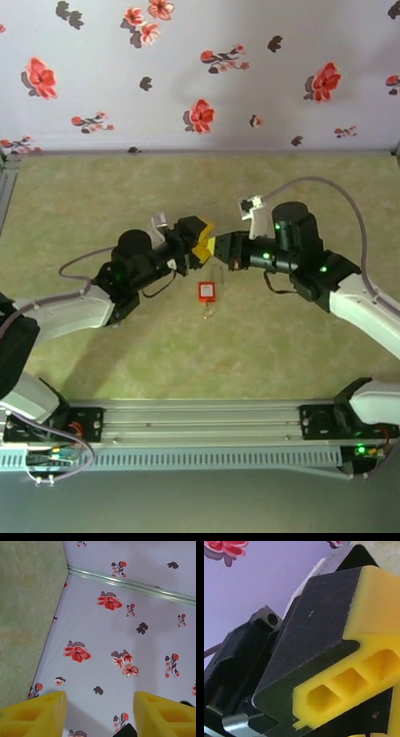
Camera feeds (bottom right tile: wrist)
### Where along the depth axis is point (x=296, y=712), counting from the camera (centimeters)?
10.0 centimeters

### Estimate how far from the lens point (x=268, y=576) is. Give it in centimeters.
72.2 centimeters

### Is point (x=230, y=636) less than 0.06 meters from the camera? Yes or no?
No

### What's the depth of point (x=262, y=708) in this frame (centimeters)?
9.9 centimeters

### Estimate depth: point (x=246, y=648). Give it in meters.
0.128 meters

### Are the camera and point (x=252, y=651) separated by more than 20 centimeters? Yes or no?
No

